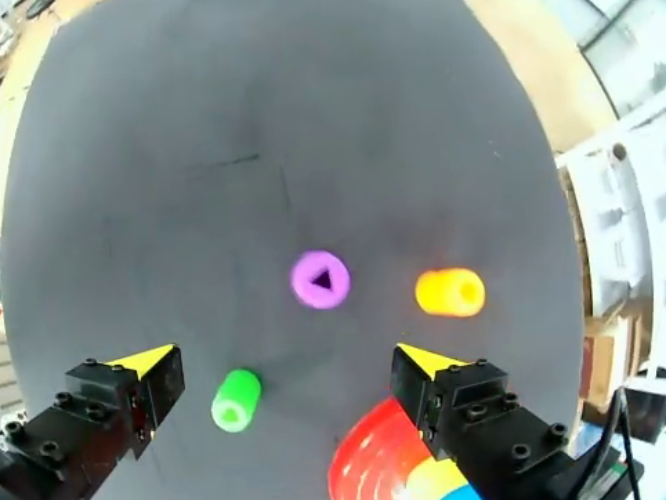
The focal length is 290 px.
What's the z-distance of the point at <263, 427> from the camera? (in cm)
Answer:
Its depth is about 19.6 cm.
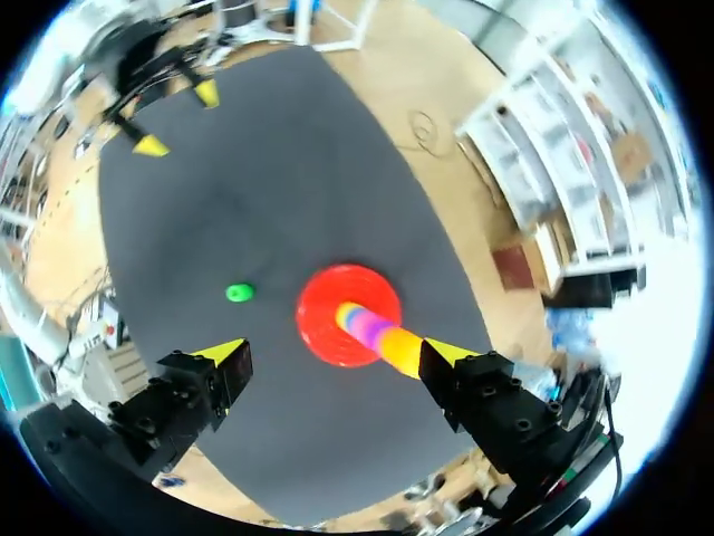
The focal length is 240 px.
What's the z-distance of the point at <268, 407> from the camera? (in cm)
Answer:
Its depth is about 35.9 cm.
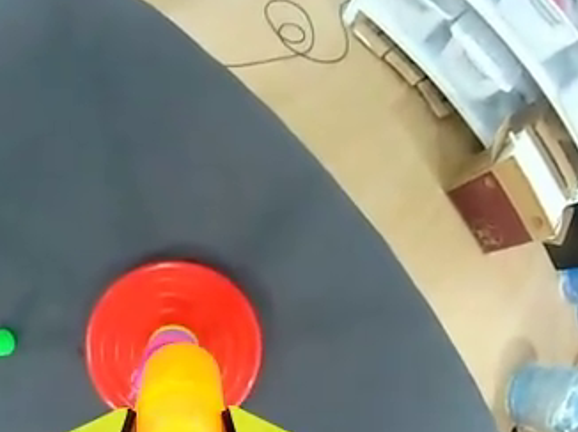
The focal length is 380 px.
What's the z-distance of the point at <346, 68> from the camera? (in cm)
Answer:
Its depth is about 144.3 cm.
